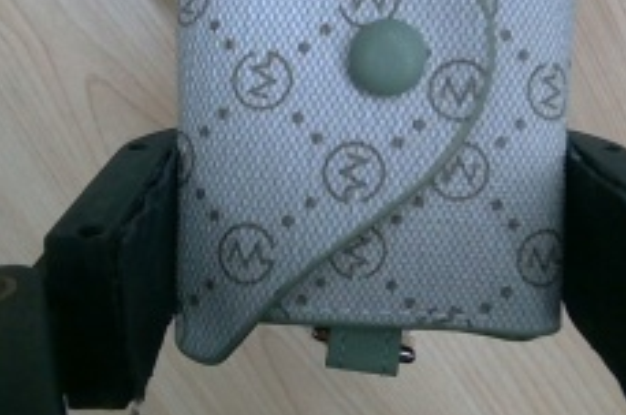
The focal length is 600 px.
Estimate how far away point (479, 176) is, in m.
0.083
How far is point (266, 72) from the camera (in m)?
0.082
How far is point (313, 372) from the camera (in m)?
0.236
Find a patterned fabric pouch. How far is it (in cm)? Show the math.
Location: (378, 77)
Edge pixels: (180, 81), (568, 84)
Apparent size = √((568 - 180)² + (84 - 81)²) = 388 px
Actual size ≈ 5.5 cm
Distance = focal length × actual size / apparent size = 600 × 5.5 / 388 = 8.5 cm
